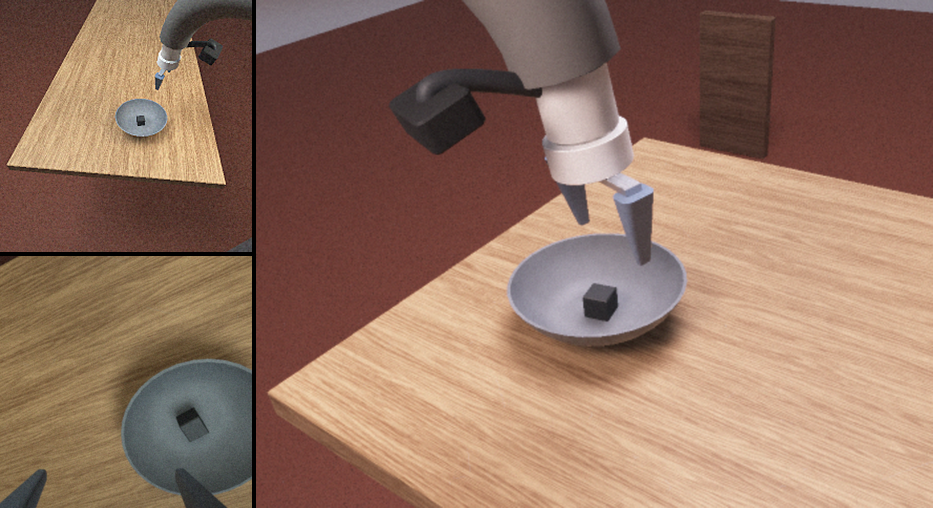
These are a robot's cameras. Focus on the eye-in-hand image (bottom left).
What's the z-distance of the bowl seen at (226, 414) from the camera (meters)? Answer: 0.267 meters
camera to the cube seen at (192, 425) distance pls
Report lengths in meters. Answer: 0.247 meters
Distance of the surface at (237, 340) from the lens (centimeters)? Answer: 24.3 centimeters
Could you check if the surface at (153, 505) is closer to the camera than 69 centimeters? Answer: yes
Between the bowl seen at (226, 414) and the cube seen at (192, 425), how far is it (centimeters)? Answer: 5.1 centimeters
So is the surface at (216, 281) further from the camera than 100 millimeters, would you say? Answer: yes
